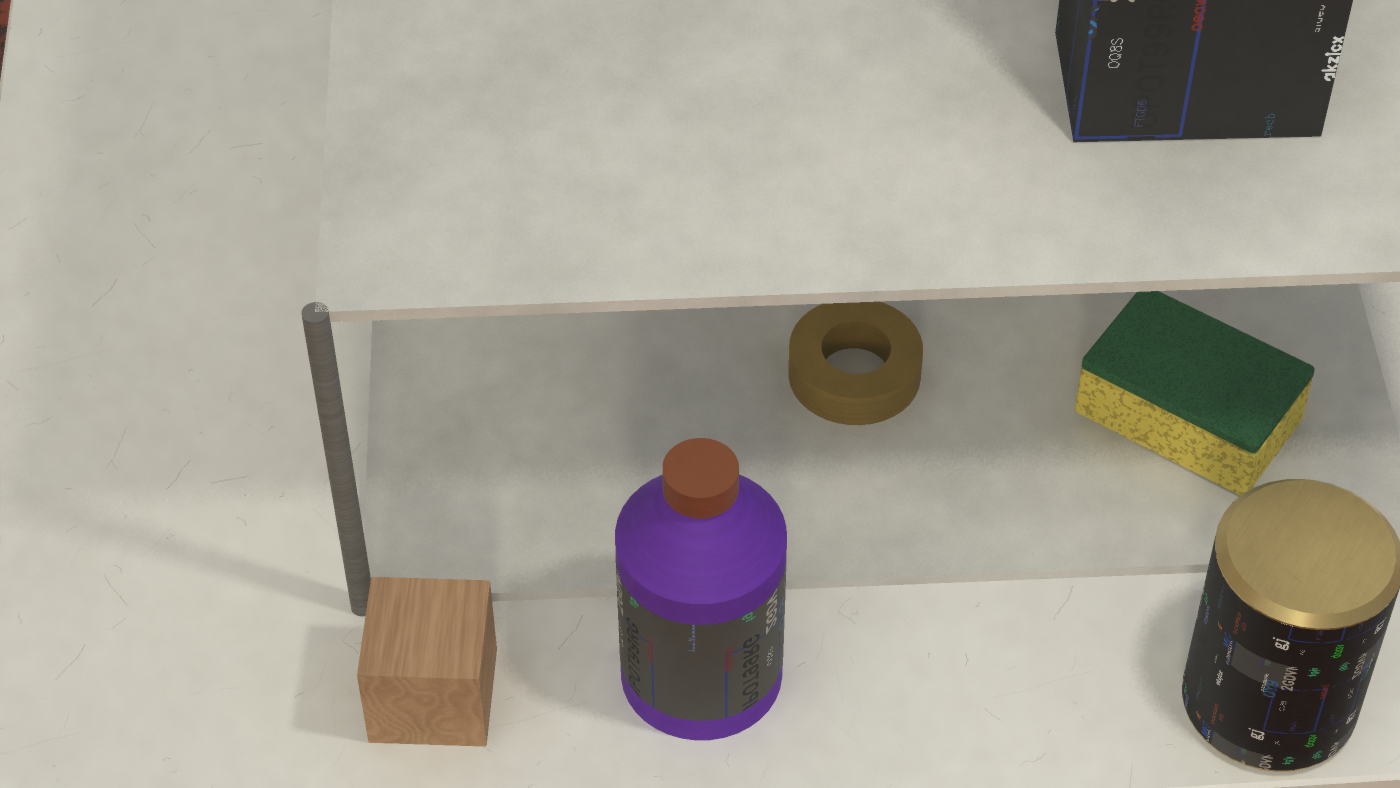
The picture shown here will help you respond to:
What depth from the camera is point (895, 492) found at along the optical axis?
48.93 inches

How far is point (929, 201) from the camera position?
1101 millimetres

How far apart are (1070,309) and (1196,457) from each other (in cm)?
11.1

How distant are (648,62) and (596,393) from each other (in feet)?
0.622

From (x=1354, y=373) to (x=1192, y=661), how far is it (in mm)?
208

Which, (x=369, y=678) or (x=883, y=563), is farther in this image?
(x=883, y=563)

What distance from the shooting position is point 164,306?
1.325 meters

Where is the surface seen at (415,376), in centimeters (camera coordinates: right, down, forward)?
(-13.2, -0.8, 128.8)

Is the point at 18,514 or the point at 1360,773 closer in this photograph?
the point at 1360,773

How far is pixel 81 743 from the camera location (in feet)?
3.823

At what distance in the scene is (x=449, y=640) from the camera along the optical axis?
3.734ft

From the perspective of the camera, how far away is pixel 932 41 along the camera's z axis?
3.810 feet

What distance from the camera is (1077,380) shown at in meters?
1.285

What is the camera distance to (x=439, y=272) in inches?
42.40

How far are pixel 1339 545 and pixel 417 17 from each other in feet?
1.437

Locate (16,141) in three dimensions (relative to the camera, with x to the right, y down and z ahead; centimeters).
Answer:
(-34.4, -12.7, 139.7)

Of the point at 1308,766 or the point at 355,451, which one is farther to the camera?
the point at 355,451
